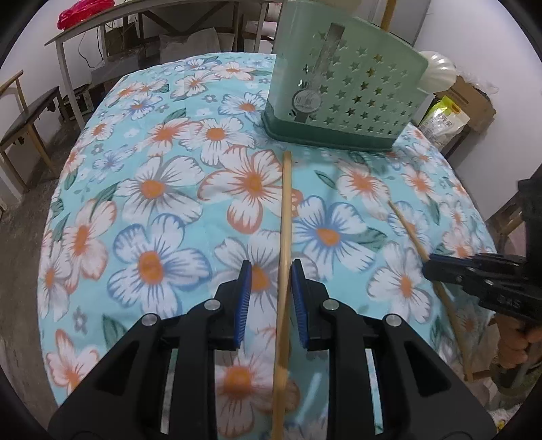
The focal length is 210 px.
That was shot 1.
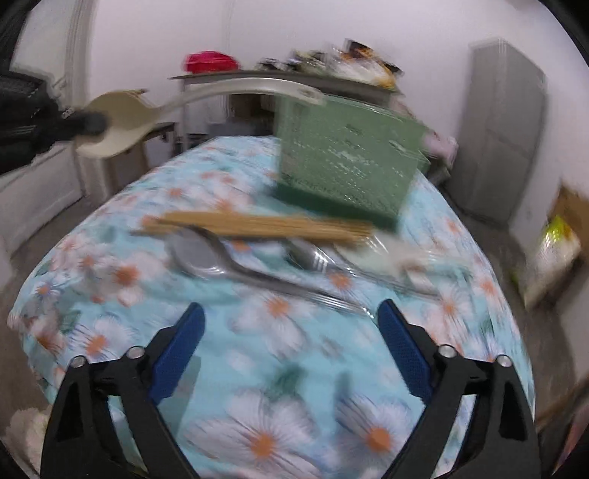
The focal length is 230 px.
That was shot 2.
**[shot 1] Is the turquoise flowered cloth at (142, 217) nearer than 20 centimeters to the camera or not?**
yep

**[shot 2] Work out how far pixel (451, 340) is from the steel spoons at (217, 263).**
about 21.5 centimeters

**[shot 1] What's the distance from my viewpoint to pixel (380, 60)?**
about 12.5 centimeters

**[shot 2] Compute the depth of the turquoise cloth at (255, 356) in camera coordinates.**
about 13.4 centimeters

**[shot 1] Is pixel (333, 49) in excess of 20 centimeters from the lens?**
nope

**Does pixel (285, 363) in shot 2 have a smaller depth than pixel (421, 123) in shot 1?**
yep

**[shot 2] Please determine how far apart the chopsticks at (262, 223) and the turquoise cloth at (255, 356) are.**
about 13.8 centimeters

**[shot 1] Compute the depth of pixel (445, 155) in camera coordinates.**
about 130.4 centimeters

